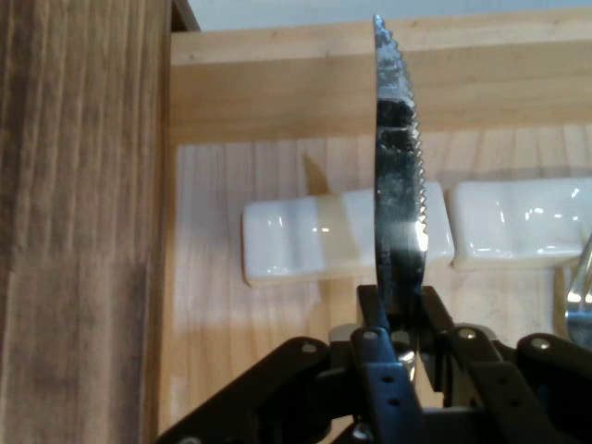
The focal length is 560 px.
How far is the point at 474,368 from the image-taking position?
0.115 m

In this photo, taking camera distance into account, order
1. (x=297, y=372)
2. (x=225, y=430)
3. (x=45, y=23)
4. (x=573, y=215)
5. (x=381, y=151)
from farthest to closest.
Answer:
(x=573, y=215), (x=45, y=23), (x=381, y=151), (x=297, y=372), (x=225, y=430)

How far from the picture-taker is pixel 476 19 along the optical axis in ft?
0.742

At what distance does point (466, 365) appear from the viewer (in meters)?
0.118

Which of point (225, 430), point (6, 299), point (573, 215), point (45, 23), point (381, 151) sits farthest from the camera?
point (573, 215)

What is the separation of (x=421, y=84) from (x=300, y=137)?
3.17 inches

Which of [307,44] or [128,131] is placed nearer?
[128,131]

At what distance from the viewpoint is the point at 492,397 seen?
0.103 metres

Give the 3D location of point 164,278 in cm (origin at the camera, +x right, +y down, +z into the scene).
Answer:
(-4.8, 2.1, 20.4)

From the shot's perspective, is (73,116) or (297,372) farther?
(73,116)

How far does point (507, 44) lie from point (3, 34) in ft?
0.650

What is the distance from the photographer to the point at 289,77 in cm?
24.4

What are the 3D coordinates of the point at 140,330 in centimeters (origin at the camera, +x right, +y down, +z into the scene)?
(-5.2, 3.6, 18.7)

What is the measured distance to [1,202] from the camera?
20.3cm

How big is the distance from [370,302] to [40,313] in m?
0.112

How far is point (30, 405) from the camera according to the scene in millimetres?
184

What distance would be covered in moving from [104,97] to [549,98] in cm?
20.3

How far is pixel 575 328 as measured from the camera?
10.59 inches

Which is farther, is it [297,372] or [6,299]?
[6,299]

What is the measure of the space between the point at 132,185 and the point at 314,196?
114 millimetres

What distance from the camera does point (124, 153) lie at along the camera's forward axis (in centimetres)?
20.3

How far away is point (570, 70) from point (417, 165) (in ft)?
0.397

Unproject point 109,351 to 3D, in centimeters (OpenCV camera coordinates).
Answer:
(-6.2, 4.3, 18.6)
